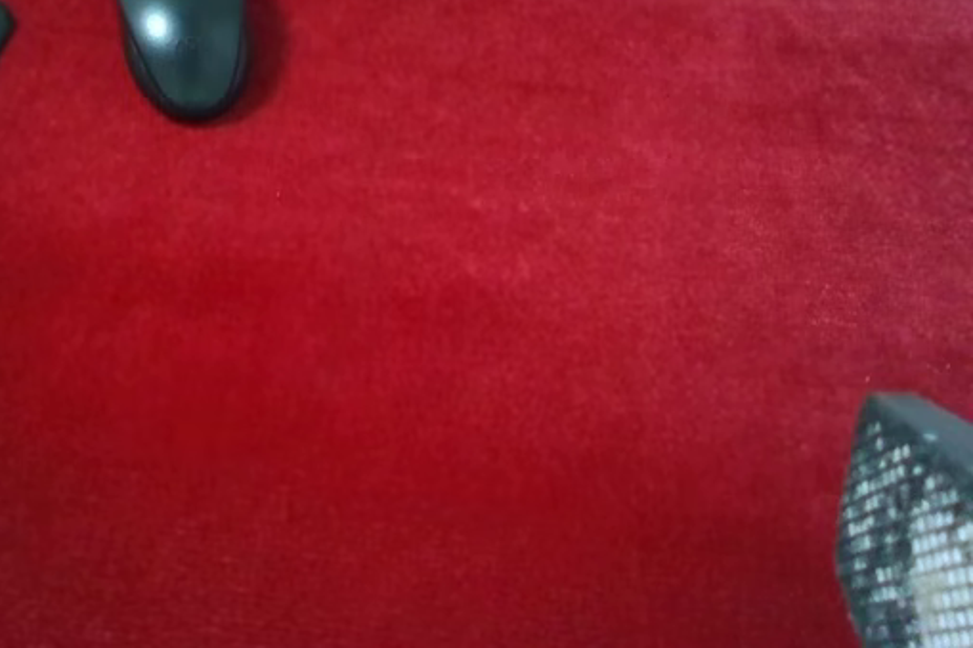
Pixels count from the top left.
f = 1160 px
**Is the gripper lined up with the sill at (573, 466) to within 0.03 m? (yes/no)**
The camera can't see the sill from here.

